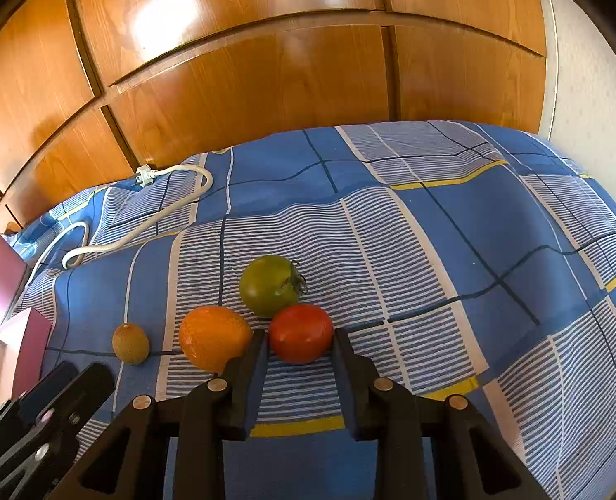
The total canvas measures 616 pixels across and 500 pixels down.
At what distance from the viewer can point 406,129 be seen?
0.913 feet

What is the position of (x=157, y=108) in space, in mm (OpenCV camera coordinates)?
(-198, -195, 258)

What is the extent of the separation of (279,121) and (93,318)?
31.1cm

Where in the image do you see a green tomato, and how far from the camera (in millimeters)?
(270, 285), 123 millimeters

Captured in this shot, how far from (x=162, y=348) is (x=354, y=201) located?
0.558ft

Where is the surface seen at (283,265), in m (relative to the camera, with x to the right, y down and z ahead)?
(-0.013, 0.008, 0.129)

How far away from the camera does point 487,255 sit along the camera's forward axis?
13.6cm

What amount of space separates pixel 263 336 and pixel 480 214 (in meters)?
0.175

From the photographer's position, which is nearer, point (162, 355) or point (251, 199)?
point (162, 355)

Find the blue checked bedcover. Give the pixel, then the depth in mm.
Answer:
[470, 248], 144 mm

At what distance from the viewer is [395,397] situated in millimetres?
68

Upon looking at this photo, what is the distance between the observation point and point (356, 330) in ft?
0.407

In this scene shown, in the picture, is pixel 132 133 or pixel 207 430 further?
pixel 132 133

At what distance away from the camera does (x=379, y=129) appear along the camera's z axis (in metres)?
0.280

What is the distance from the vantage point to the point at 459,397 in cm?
6.4

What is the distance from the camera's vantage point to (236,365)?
0.088m

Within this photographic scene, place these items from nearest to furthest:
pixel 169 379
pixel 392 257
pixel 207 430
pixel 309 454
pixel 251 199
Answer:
pixel 207 430 < pixel 309 454 < pixel 169 379 < pixel 392 257 < pixel 251 199

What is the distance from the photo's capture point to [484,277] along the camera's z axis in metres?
0.126

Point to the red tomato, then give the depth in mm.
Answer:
[302, 339], 107 mm

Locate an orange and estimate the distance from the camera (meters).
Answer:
[214,338], 0.107 meters

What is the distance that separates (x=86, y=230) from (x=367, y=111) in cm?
43.0
